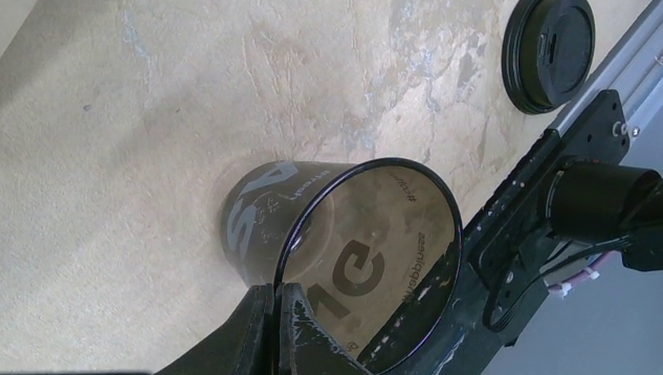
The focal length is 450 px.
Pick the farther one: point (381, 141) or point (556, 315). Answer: point (556, 315)
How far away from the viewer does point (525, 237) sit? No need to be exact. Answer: 361 mm
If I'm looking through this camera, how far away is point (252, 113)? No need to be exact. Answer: 229 mm
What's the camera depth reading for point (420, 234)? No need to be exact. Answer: 182 mm
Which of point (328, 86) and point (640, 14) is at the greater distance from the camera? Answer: point (640, 14)
